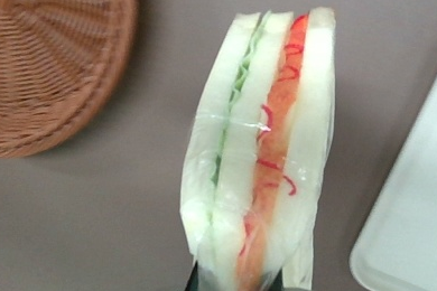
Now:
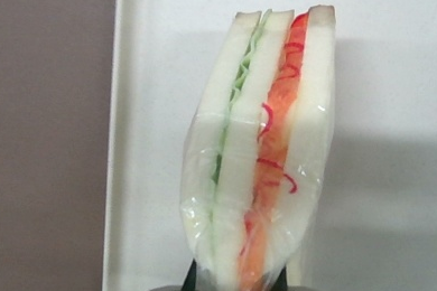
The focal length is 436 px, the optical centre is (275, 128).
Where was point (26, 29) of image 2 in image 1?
[364, 72]
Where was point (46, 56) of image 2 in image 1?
[370, 92]
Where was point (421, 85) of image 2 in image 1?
out of view
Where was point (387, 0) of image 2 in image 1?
out of view
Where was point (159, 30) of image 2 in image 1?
out of view
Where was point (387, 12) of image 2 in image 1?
out of view
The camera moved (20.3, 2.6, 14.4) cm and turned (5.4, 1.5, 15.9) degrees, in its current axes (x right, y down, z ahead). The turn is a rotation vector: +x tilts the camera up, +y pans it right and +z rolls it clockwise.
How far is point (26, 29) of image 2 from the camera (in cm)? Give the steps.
Match in image 1: (364, 72)
Lens distortion: small
Without the rotation = (364, 72) rotated by (-5.4, -1.5, -15.9) degrees = (339, 93)
Shift in x = 339 − 26 = 313 px
Pixels from centre = 339 − 275 = 64 px
Depth = (focal length × move right − pixels from centre × move ahead) / shift = (436 × 20.3 − 64 × 14.4) / 313 = (8850.8 − 921.6) / 313 = 7929.2 / 313 = 25.3 cm
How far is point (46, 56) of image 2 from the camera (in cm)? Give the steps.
Match in image 1: (370, 92)
Lens distortion: small
Without the rotation = (370, 92) rotated by (-5.4, -1.5, -15.9) degrees = (350, 110)
Shift in x = 350 − 46 = 304 px
Pixels from centre = 350 − 275 = 75 px
Depth = (focal length × move right − pixels from centre × move ahead) / shift = (436 × 20.3 − 75 × 14.4) / 304 = (8850.8 − 1080) / 304 = 7770.8 / 304 = 25.6 cm
